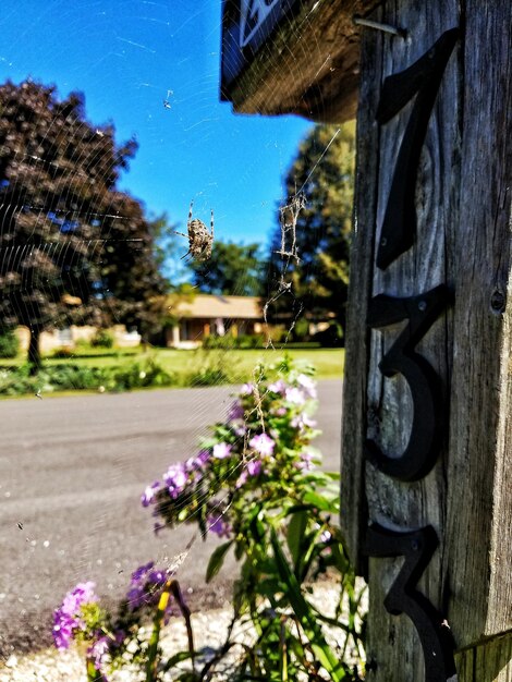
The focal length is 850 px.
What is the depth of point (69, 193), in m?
0.32
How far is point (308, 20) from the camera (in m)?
0.40
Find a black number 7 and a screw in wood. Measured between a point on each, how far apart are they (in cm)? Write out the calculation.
Black number 7: pixel (411, 142), depth ≈ 37.0 cm
Screw in wood: pixel (379, 26), depth ≈ 38.7 cm
Difference in the image plane ≈ 5.7 cm
Depth difference = 38.7 − 37.0 = 1.7 cm
Total distance = √(difference in the image plane² + depth difference²) = √(5.7² + 1.7²) = 5.9 cm
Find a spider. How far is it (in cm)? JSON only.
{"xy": [198, 238], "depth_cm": 35.0}
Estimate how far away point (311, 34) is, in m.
0.41
